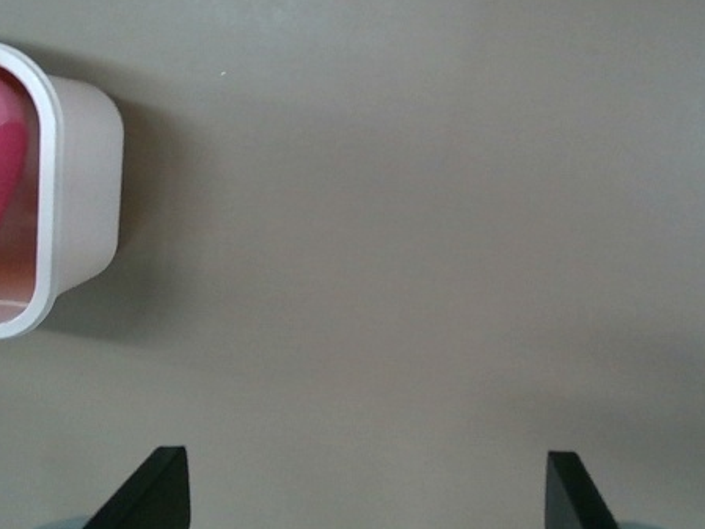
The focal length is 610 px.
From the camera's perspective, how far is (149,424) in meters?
0.68

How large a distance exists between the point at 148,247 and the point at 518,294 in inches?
14.75

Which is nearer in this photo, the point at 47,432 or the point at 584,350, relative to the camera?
the point at 584,350

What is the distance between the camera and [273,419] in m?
0.65

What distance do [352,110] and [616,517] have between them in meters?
0.48

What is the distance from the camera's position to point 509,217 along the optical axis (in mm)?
559

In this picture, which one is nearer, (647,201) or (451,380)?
(647,201)

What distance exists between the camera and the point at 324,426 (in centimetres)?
64.4

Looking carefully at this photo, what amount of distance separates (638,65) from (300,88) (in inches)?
12.10

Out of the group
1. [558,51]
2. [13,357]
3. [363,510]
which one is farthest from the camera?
[13,357]

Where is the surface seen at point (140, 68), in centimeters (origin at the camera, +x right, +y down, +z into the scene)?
(-20.3, -18.9, 60.0)

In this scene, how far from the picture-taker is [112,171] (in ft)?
1.94

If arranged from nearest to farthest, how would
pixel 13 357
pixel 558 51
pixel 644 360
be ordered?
pixel 558 51, pixel 644 360, pixel 13 357

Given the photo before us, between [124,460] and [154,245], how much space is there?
0.25 metres

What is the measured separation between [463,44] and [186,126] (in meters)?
0.28

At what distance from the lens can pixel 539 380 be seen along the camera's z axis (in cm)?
58.7

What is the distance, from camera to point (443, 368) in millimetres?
604

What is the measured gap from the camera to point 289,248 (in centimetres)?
60.9

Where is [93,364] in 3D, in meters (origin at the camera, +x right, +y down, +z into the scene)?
(-0.275, 0.107, 0.682)

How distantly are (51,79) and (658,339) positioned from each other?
1.913 ft

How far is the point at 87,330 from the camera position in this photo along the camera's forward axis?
2.211 ft

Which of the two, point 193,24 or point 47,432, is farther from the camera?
point 47,432

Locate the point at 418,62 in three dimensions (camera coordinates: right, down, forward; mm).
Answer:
(60, -185, 546)
